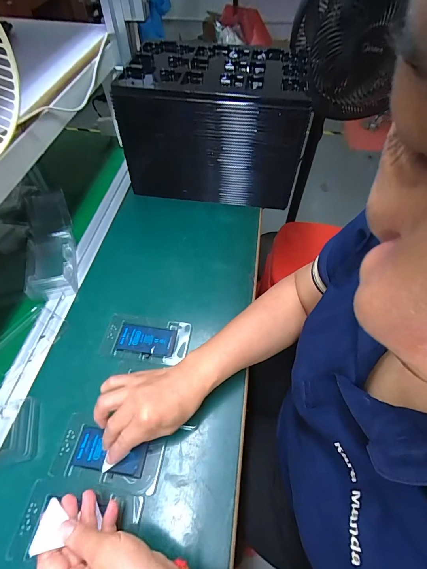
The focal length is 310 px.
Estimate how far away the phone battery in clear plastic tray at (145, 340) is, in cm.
47.2
